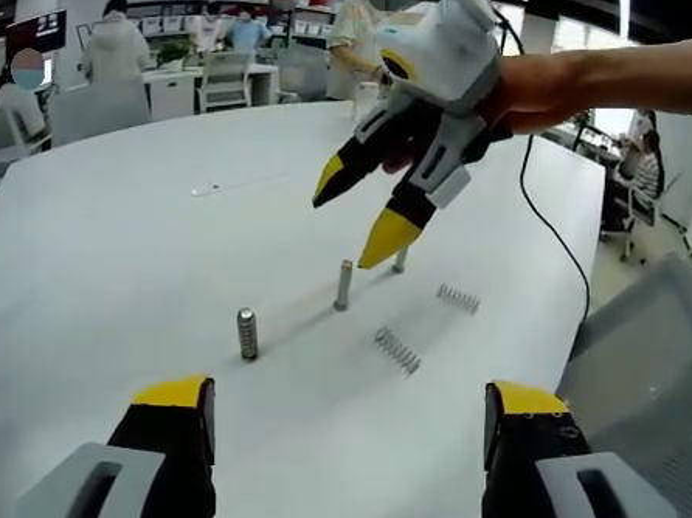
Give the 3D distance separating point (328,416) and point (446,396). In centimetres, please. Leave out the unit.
10.8

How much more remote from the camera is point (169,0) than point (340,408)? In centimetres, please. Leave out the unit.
318.3

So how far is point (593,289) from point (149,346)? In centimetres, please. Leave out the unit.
249.8

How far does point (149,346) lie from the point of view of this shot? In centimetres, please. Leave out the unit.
26.8

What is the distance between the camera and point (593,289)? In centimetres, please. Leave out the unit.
184.1

